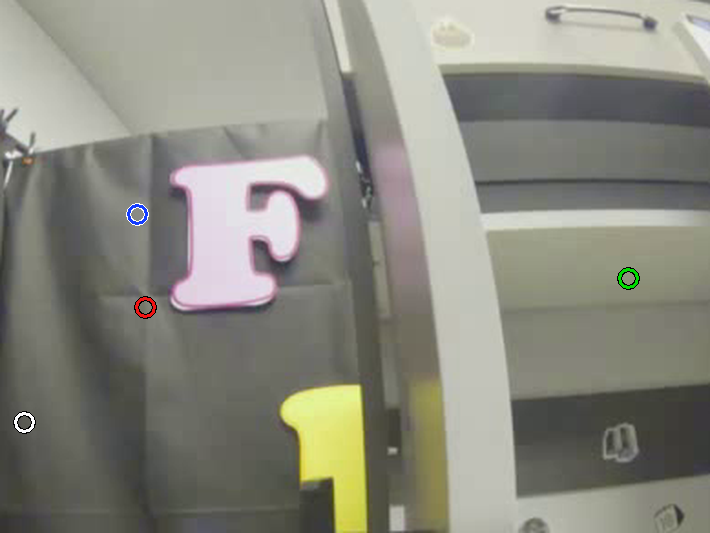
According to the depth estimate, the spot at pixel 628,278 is 552 mm from the camera.
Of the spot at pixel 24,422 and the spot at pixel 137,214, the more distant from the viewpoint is the spot at pixel 137,214.
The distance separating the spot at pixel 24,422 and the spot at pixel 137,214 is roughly 472 mm.
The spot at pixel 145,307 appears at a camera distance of 909 mm.
